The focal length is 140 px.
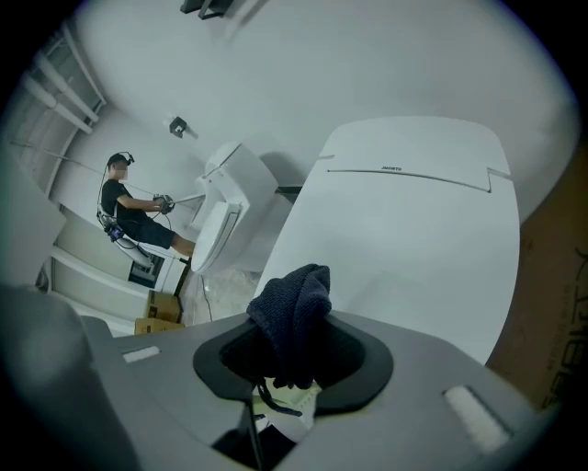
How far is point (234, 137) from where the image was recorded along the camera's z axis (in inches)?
30.34

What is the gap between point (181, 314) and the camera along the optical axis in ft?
5.398

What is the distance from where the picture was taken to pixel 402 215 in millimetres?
163

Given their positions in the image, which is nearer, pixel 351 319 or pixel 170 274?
pixel 351 319

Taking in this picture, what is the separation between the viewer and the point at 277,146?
705mm

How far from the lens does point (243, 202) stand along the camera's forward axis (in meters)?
0.704

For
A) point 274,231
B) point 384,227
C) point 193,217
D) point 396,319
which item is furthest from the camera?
point 193,217

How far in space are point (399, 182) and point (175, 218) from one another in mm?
2588

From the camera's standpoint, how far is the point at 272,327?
0.076m

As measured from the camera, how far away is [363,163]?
23.3cm

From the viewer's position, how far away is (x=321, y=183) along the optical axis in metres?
0.283

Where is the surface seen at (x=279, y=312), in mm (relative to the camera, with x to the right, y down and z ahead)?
(-9, 46, 83)

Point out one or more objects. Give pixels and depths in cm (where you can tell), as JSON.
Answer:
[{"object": "pale brush", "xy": [292, 401]}, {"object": "cloth", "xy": [292, 309], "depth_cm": 8.6}]

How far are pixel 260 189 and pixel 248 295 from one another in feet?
2.563

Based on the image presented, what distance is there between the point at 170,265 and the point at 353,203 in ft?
9.419

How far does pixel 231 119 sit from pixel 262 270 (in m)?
1.021

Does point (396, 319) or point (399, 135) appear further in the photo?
point (399, 135)

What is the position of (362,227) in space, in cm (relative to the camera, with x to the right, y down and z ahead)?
(10.3, -1.9, 19.6)
